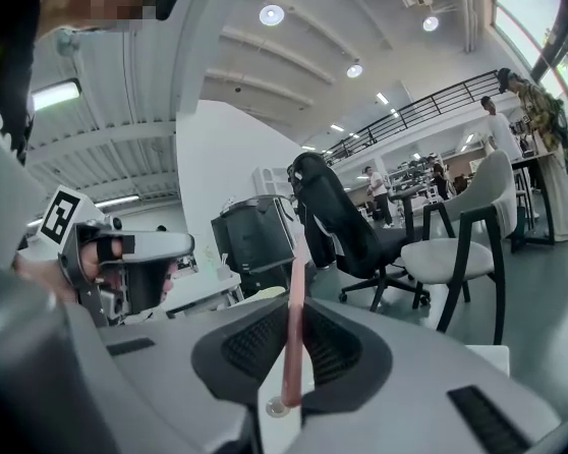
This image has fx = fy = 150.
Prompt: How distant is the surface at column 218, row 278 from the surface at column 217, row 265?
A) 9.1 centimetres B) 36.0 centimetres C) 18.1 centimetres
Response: C) 18.1 centimetres

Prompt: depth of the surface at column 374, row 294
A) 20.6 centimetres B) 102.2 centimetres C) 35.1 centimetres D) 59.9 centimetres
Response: B) 102.2 centimetres

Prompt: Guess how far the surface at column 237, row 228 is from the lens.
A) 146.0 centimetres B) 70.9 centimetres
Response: A) 146.0 centimetres

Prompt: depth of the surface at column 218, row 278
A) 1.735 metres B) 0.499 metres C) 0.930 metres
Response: C) 0.930 metres

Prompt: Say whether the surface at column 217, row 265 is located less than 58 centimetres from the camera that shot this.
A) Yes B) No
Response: B) No

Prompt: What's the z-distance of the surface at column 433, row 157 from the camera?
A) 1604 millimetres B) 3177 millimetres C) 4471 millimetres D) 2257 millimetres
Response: B) 3177 millimetres

